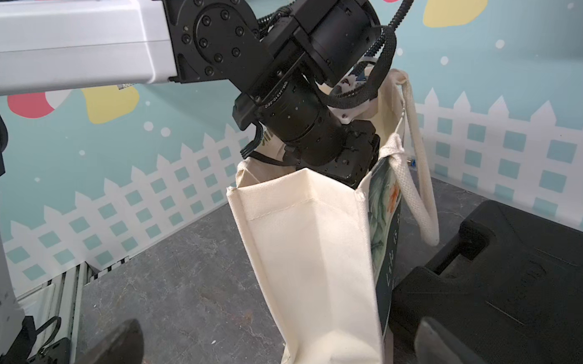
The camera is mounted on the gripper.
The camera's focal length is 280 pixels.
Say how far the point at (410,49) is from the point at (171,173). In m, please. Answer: 0.60 metres
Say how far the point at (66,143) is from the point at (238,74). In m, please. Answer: 0.53 metres
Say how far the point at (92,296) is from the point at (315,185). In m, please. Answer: 0.56 metres
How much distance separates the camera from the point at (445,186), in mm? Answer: 571 millimetres
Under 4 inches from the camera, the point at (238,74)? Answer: No
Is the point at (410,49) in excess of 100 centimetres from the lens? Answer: No
